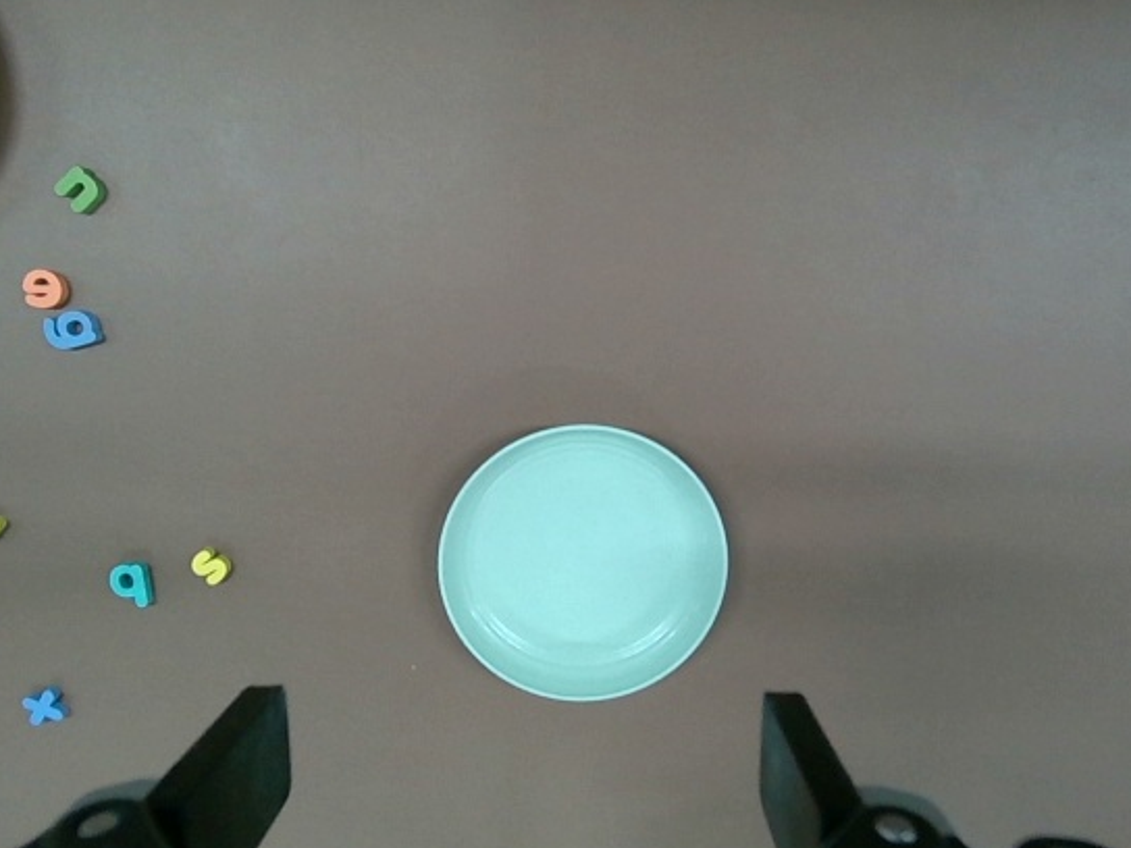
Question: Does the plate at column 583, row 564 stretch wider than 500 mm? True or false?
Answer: False

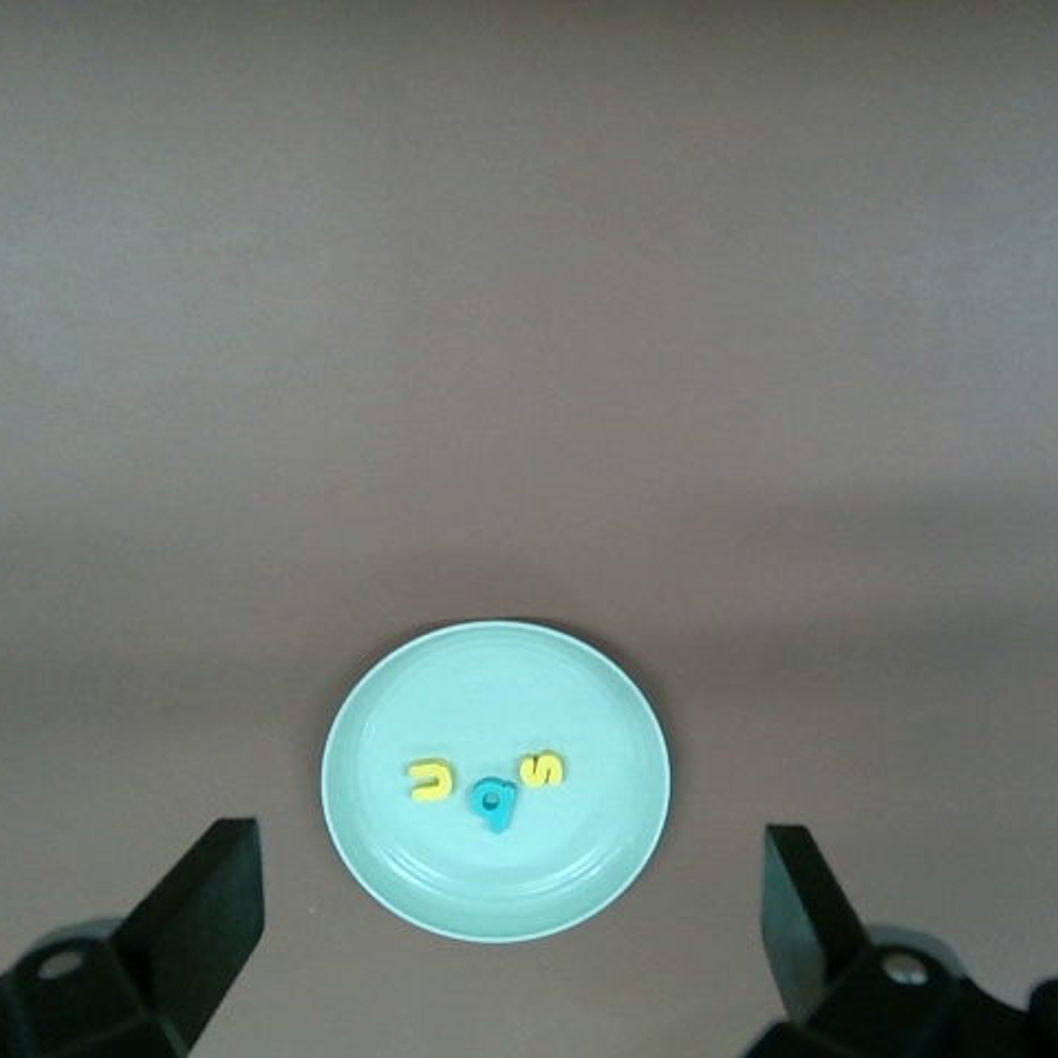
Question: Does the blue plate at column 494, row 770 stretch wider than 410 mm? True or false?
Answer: False

